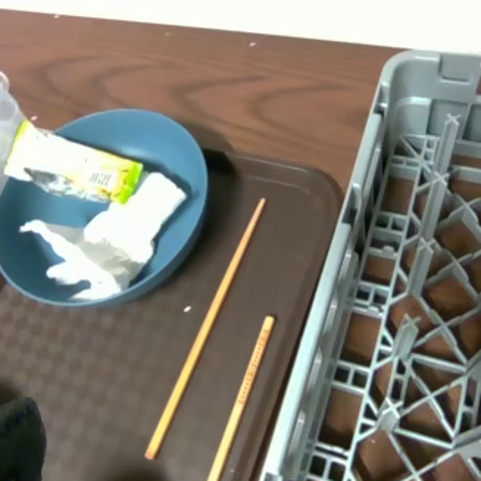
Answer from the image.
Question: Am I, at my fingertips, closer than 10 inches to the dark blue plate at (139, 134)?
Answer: no

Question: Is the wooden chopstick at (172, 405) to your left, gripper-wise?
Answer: yes

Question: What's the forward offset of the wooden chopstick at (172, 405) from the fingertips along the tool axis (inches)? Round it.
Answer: 9 inches

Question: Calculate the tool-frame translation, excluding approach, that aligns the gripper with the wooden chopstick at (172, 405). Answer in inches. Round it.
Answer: left: 3 inches, down: 7 inches

